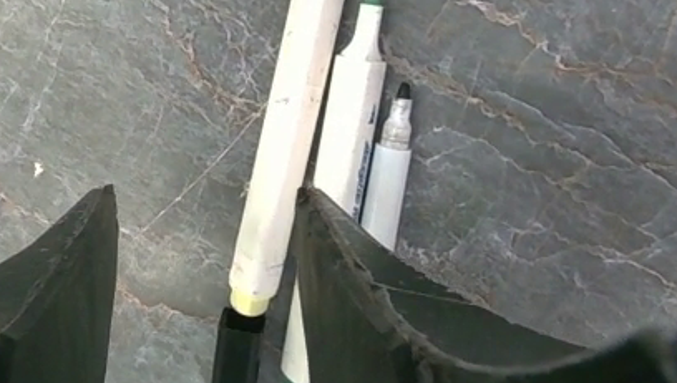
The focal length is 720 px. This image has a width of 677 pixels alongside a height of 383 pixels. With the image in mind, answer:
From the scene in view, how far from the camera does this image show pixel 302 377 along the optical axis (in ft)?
0.626

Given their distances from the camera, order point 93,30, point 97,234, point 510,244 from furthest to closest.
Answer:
1. point 510,244
2. point 93,30
3. point 97,234

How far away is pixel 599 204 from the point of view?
19.6 centimetres

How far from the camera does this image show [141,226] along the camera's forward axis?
19.2cm

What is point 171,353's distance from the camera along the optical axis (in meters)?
0.202

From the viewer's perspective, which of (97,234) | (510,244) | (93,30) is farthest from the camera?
(510,244)

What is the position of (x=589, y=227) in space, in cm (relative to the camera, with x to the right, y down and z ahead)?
(6.3, 0.9, 19.8)

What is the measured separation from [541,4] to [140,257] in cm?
12.3

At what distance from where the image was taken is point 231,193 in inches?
7.50

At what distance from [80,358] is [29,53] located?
0.366 ft

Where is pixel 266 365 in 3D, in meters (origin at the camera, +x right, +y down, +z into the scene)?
(-0.021, 0.048, 0.202)

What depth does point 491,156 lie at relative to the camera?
19.2cm

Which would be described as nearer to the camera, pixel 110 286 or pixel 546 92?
pixel 110 286

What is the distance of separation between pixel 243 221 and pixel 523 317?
0.078m

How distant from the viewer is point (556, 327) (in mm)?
204

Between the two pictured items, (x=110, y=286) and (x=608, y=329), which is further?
(x=608, y=329)

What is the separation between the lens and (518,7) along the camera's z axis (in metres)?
0.182

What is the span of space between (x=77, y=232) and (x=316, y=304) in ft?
0.128

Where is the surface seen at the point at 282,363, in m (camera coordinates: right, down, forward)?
(-0.016, 0.045, 0.195)

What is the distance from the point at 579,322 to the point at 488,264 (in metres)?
0.028

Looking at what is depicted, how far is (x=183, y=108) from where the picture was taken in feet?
0.604

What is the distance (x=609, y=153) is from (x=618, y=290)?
0.120 feet

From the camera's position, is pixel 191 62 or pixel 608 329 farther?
pixel 608 329
